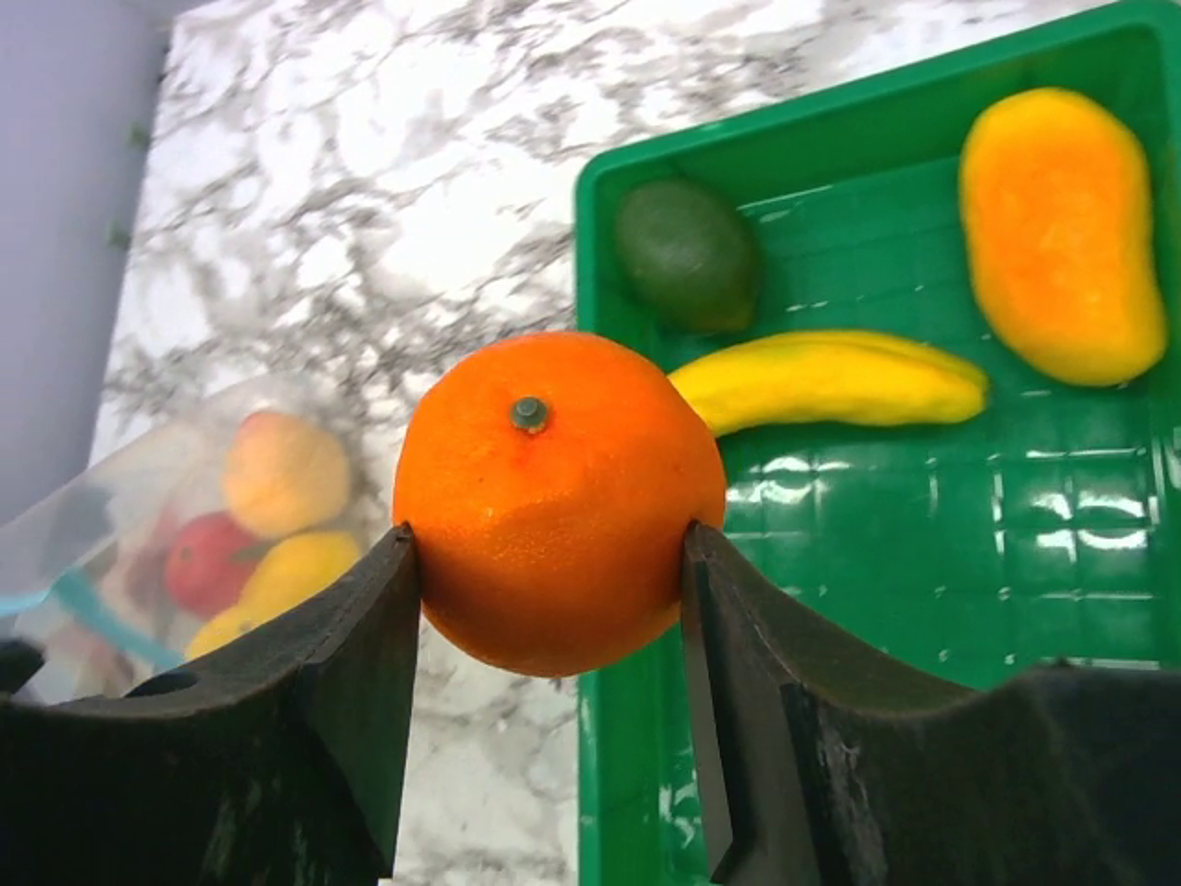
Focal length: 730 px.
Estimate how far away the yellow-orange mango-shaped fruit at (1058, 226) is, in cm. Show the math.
Actual size ≈ 11.3 cm
Opposite edges: (1042, 90), (1077, 383)
Size in the image = sqrt((1077 - 1042)^2 + (383 - 90)^2) = 295 px
Depth = focal length * actual size / size in the image = 730 * 11.3 / 295 = 28.0 cm
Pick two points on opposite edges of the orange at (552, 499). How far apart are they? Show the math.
Actual size ≈ 6.9 cm
Opposite edges: (480, 657), (622, 347)
Size in the image = sqrt((622 - 480)^2 + (657 - 347)^2) = 341 px
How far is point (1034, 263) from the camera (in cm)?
26.9
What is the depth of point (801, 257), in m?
0.360
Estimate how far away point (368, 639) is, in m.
0.100
